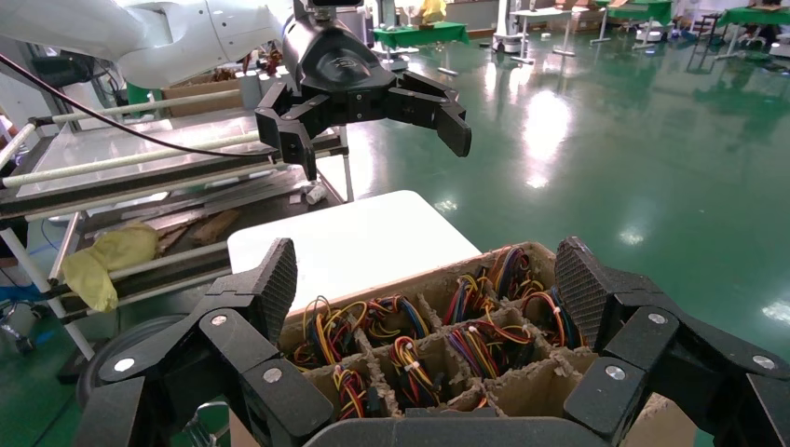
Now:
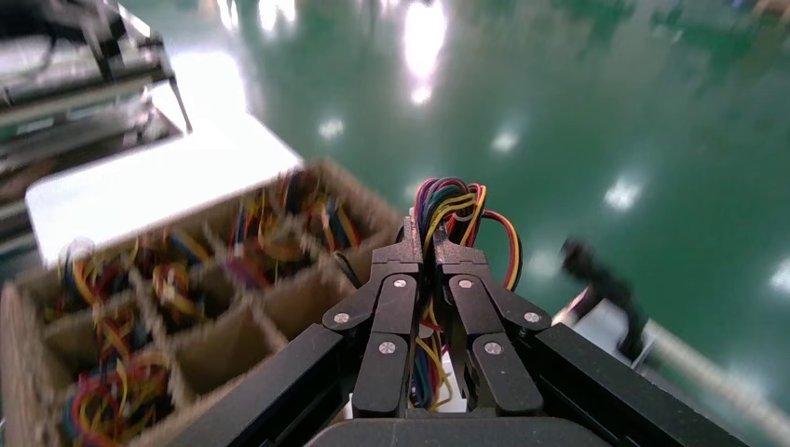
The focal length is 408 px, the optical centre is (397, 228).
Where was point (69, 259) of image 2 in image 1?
[314, 312]
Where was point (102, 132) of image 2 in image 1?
[275, 192]
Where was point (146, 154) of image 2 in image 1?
[321, 215]
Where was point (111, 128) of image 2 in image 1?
[282, 189]
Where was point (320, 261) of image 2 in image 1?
[551, 352]
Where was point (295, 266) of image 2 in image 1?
[518, 354]
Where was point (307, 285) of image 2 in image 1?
[537, 378]
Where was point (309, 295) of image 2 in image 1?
[536, 389]
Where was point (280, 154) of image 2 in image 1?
[447, 229]
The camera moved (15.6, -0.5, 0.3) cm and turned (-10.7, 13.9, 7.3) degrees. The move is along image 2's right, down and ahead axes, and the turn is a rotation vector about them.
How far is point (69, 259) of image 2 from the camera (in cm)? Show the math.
Match in image 1: (314, 312)
Lens distortion: small
With the camera's turn undone = (314, 312) rotated by (10.7, -13.9, -7.3) degrees = (214, 255)
Shift in x = 214 - 69 = 145 px
Pixels from centre = 214 - 397 = -183 px
Depth = (focal length * move right - pixels from centre * move ahead) / shift = (408 * 15.6 - (-183) * 0.3) / 145 = (6364.8 - (-54.9)) / 145 = 6419.7 / 145 = 44.3 cm
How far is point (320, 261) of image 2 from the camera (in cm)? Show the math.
Match in image 1: (551, 352)
Lens distortion: small
With the camera's turn undone = (551, 352) rotated by (10.7, -13.9, -7.3) degrees = (451, 255)
Shift in x = 451 - 320 = 131 px
Pixels from centre = 451 - 397 = 54 px
Depth = (focal length * move right - pixels from centre * move ahead) / shift = (408 * 15.6 - 54 * 0.3) / 131 = (6364.8 - 16.2) / 131 = 6348.6 / 131 = 48.5 cm
